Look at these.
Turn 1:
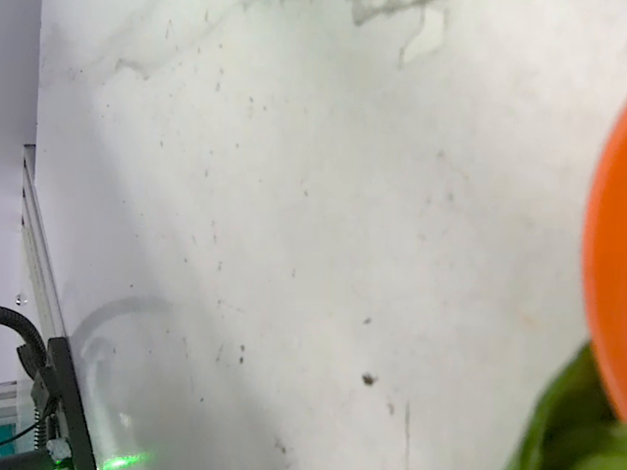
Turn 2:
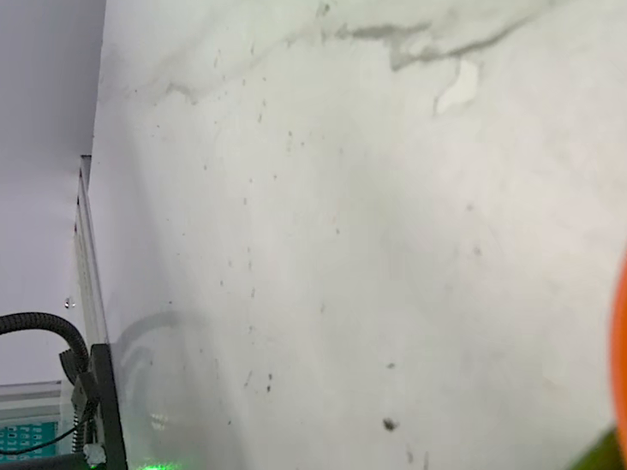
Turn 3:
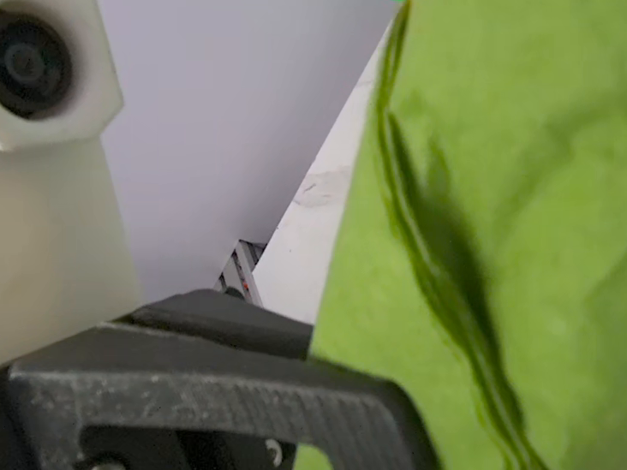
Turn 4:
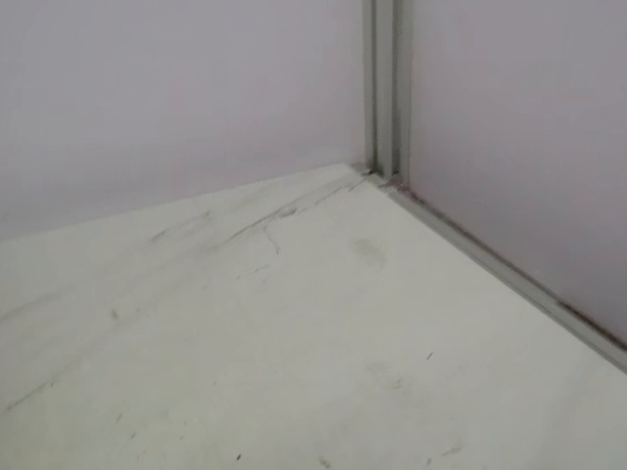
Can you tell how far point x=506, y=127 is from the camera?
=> about 16.1 inches
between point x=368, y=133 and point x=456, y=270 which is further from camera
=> point x=368, y=133
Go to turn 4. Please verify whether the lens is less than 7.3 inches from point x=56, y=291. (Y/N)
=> N
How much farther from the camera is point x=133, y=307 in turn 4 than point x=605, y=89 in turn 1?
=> 11.0 inches
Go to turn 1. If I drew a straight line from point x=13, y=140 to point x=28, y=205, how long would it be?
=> about 2.4 inches
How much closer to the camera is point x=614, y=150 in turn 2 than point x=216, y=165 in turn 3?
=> 20.7 inches
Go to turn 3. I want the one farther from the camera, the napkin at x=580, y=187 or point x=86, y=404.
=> point x=86, y=404
